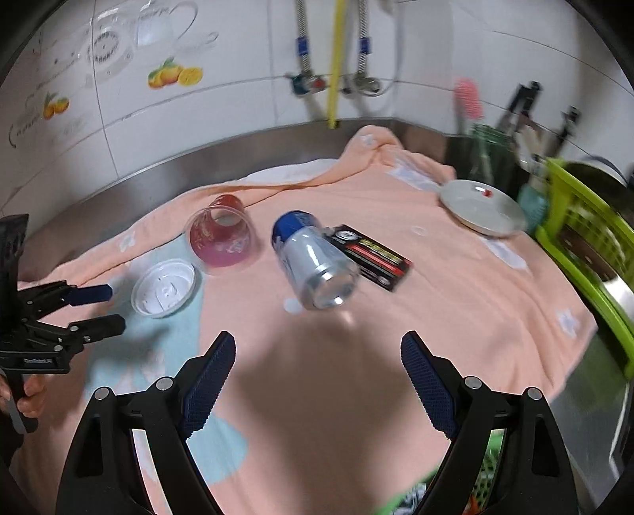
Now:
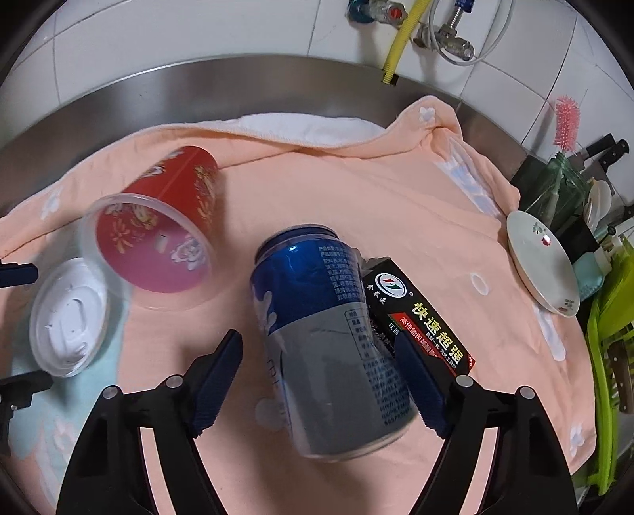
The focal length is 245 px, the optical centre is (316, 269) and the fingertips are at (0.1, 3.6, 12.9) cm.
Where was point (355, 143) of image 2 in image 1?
[320, 174]
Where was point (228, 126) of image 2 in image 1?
[242, 182]
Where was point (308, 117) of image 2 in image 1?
[287, 167]
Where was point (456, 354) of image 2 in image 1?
[395, 259]
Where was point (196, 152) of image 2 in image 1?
[231, 196]
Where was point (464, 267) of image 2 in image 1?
[406, 224]
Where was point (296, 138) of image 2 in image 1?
[283, 181]
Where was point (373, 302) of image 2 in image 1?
[337, 243]
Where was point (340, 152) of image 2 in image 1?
[313, 183]
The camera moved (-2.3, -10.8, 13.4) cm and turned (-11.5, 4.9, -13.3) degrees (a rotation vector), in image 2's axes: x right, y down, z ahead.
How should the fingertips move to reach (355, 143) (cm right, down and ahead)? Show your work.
Same point in image 1: (320, 174)
Lens distortion: too large to triangulate
Depth by eye ~ 25.9 cm
Right of the camera ~ 4.6 cm
Down from the camera ~ -14.9 cm
From the fingertips = (right, down, depth) - fingertips = (4.6, -14.9, 25.9) - (0.1, 3.6, 12.9) = (4.5, -18.5, 13.0) cm
Would closing now pinch that exact spot? no
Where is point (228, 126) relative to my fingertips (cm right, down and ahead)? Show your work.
Same point in image 1: (242, 182)
Lens distortion: too large to triangulate
Depth by eye ~ 21.1 cm
Right of the camera ~ -9.1 cm
Down from the camera ~ -14.8 cm
From the fingertips = (right, down, depth) - fingertips = (-9.1, -14.8, 21.1) - (0.1, 3.6, 12.9) = (-9.2, -18.4, 8.2) cm
Would closing now pinch that exact spot? no
